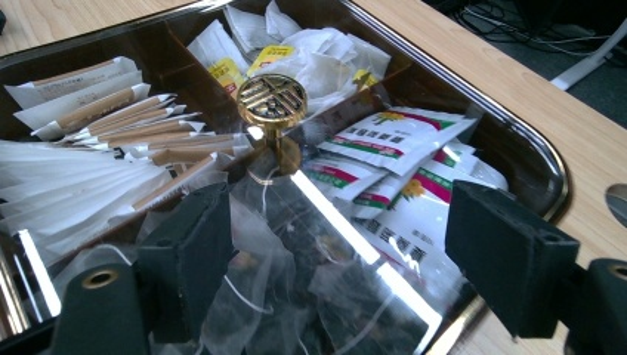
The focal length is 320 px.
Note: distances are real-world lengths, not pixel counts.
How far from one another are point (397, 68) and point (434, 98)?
3.5cm

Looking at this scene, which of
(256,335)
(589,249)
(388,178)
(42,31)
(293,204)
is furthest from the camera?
(42,31)

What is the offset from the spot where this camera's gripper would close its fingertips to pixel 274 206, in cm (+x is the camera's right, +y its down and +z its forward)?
(-2.7, 0.7, 3.7)

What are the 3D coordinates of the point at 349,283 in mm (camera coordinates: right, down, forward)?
(15, 45, 135)

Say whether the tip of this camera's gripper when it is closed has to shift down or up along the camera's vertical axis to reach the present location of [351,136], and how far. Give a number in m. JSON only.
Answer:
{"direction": "up", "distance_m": 0.033}

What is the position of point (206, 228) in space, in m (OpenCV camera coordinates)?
(-0.026, 0.012, 0.078)

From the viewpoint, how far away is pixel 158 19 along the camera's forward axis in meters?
0.213

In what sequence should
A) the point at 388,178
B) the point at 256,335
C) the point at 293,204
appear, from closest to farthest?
the point at 256,335, the point at 293,204, the point at 388,178

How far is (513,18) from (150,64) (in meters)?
1.912

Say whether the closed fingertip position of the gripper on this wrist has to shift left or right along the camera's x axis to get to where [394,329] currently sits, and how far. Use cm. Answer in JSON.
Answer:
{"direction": "right", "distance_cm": 2.4}

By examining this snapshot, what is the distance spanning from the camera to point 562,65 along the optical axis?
1430 millimetres

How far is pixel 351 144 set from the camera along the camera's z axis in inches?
7.92

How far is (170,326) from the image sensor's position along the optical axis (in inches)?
2.62

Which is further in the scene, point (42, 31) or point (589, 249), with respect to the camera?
point (42, 31)

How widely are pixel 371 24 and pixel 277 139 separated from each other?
0.129 m

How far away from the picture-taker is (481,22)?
5.153ft

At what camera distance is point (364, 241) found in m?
0.146

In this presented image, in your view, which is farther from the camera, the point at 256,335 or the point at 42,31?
the point at 42,31

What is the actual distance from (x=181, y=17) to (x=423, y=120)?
18.0cm

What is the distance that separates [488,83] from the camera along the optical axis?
0.310 metres

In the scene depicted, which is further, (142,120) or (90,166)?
(142,120)

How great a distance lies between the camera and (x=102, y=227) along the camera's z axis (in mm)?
141

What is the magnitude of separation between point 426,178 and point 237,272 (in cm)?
11.5

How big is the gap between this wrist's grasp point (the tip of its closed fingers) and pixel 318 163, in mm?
88

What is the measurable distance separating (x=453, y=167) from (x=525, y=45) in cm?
172.3

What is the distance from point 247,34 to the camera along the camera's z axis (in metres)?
0.234

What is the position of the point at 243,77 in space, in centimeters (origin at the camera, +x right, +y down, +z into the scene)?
(-4.8, -6.9, 22.2)
